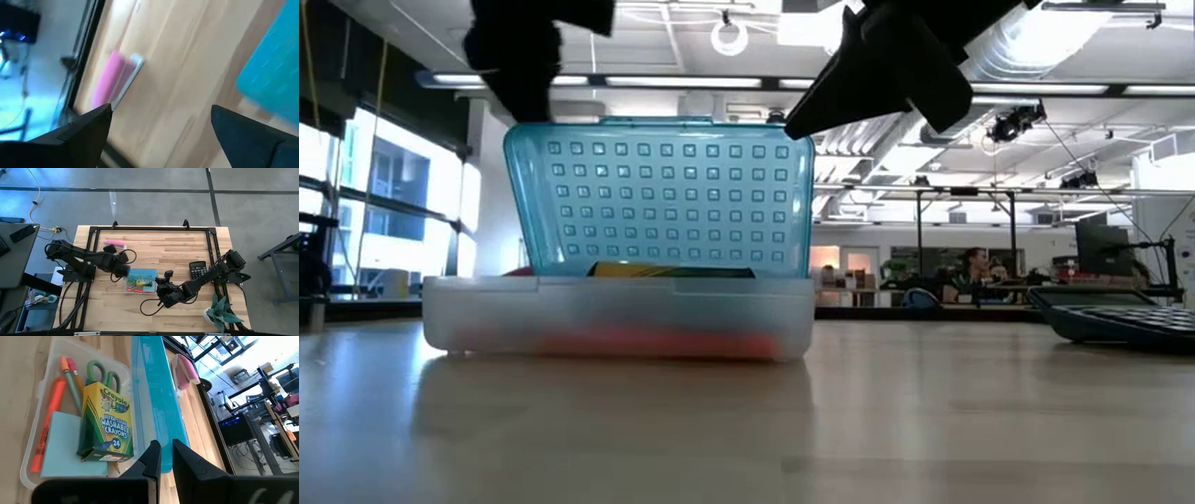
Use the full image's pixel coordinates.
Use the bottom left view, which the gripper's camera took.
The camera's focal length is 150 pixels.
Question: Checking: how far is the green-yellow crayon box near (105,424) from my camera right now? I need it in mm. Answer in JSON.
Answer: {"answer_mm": 197}

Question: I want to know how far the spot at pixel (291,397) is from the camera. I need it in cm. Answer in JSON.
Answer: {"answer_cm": 257.8}

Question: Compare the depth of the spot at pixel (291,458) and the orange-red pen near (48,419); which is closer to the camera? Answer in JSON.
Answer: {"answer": "orange-red pen near (48,419)"}

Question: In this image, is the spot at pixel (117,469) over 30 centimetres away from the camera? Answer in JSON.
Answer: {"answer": false}

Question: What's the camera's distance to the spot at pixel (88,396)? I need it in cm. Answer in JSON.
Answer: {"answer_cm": 20.9}

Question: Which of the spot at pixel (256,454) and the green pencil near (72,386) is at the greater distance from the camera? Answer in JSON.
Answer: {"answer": "spot at pixel (256,454)"}

